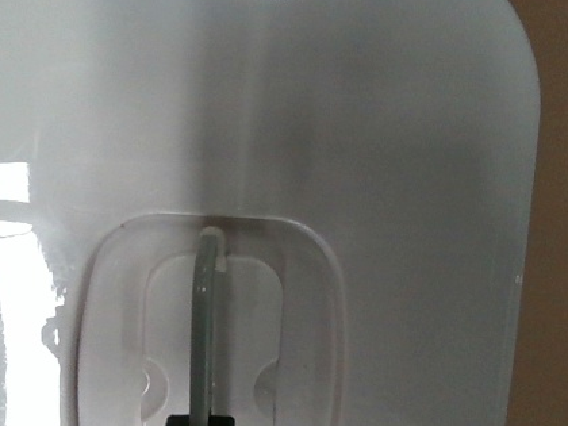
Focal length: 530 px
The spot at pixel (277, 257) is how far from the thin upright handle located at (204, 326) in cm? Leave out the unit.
3.7
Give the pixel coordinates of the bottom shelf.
not in view
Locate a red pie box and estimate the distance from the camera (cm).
not in frame
